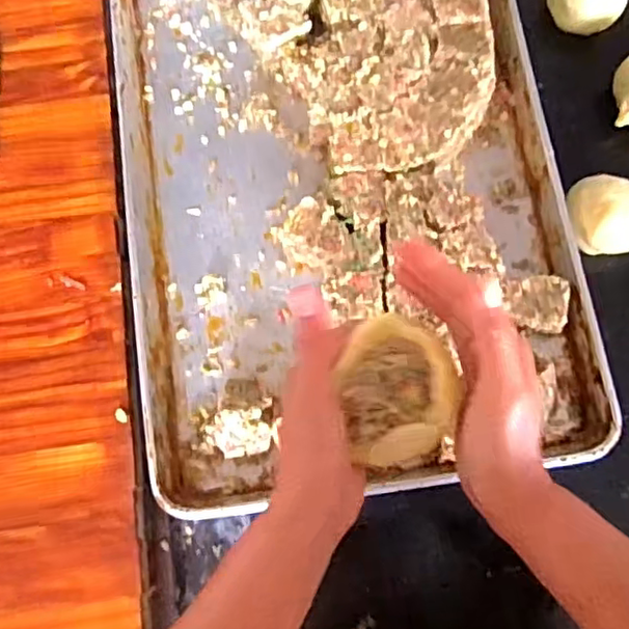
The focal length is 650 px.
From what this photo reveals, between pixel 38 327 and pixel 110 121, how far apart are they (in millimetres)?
211

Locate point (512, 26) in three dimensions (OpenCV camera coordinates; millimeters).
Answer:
(200, -292, 650)

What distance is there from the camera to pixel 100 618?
0.55 metres

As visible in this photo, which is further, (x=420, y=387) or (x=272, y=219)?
(x=272, y=219)

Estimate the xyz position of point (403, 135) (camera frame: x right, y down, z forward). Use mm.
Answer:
(84, -169, 609)

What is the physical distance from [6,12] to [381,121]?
412 mm

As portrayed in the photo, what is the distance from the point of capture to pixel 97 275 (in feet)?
2.00

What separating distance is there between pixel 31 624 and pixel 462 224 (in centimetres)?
50.5

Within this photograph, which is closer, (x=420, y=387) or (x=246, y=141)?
(x=420, y=387)

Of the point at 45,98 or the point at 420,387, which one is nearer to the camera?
the point at 420,387

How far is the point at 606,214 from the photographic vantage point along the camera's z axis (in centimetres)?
59.4

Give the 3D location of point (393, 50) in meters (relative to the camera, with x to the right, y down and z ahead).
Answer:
(0.077, -0.257, 0.626)

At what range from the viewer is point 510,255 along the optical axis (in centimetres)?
64.4

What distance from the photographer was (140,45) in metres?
0.69

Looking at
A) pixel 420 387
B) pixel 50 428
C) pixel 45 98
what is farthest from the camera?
pixel 45 98

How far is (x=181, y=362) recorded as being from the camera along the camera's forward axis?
624 millimetres

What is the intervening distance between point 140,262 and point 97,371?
0.11m

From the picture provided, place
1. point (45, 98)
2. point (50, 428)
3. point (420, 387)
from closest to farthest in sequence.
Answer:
point (420, 387) < point (50, 428) < point (45, 98)

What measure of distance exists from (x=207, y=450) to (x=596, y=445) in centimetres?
34.2

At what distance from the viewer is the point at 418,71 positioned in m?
0.62

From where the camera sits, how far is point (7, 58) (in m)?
0.66

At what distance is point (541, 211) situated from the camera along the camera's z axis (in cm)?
63.6

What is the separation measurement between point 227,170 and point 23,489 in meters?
0.35
